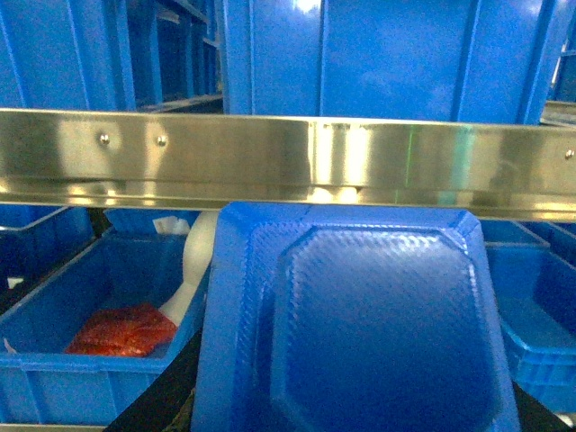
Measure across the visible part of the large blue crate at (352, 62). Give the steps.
Physical size ≈ 31.0 cm
Edge pixels: (222, 62), (555, 62)
Size in pixels = 555 - 222 = 333 px
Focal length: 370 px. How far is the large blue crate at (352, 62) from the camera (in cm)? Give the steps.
Depth = focal length * physical size / size in pixels = 370 * 31.0 / 333 = 34.4 cm
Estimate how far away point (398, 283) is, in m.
0.064
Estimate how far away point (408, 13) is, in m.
0.325
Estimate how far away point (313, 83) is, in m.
0.349
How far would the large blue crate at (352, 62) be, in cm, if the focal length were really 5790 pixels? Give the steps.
Depth = focal length * physical size / size in pixels = 5790 * 31.0 / 333 = 539.0 cm
